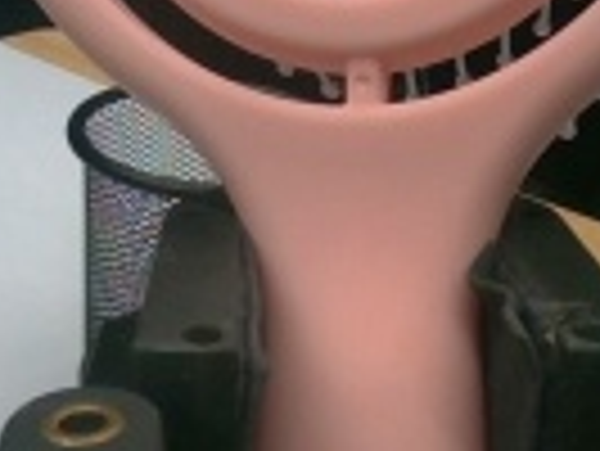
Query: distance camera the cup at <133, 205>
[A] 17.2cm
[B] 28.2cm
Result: B
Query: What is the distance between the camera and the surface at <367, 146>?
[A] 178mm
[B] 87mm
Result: B
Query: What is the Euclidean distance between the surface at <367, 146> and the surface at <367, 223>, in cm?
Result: 0.7cm.
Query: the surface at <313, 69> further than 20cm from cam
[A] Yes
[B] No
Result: B
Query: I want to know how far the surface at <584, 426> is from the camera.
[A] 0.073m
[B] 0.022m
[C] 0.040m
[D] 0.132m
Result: A
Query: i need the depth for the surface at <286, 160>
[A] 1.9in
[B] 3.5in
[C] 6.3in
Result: B
